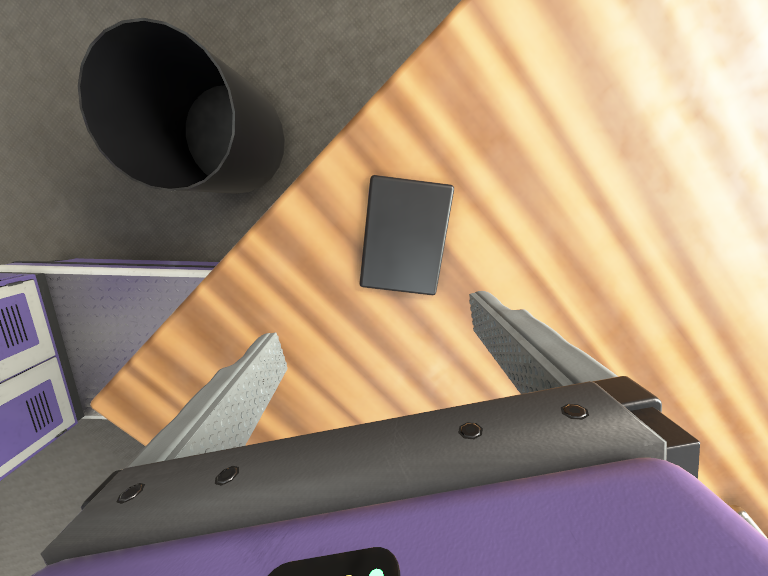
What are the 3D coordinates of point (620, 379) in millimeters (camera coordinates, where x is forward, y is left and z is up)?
(83, -61, -24)

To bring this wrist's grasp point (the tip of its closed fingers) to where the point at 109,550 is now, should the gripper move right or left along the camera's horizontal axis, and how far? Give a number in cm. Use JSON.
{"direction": "left", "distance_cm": 4.4}

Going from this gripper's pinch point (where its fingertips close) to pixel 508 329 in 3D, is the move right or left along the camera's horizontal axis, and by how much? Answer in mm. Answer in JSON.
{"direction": "right", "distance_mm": 54}

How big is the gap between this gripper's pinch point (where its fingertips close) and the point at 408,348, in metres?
0.18

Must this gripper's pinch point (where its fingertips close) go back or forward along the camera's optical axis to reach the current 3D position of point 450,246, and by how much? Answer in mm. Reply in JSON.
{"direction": "forward", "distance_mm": 136}

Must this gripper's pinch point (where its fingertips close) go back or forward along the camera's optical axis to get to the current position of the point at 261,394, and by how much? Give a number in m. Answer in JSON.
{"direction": "back", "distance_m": 0.034}

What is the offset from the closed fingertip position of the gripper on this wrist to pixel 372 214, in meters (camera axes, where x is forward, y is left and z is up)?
(0.120, 0.006, 0.095)

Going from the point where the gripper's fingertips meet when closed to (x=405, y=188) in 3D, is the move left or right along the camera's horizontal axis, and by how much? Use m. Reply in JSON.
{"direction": "right", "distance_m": 0.025}

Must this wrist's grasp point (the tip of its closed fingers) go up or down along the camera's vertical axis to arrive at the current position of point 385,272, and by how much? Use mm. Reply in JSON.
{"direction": "up", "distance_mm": 41}

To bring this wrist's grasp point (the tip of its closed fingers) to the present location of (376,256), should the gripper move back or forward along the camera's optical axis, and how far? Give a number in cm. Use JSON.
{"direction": "forward", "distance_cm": 13.1}

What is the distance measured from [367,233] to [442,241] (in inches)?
2.89

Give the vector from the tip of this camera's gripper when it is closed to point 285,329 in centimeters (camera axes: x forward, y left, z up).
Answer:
(16.2, 10.2, -2.0)

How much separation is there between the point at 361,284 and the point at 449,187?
0.13m

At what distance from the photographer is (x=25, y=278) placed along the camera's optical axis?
858 millimetres

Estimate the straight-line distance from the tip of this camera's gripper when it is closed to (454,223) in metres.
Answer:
0.17

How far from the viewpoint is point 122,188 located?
1.03 m

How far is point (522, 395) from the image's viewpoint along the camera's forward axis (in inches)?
2.78

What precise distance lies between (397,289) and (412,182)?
0.10 metres

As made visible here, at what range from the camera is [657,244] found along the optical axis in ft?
1.04

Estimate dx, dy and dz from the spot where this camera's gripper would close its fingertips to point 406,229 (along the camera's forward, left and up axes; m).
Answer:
(0.123, -0.026, 0.082)
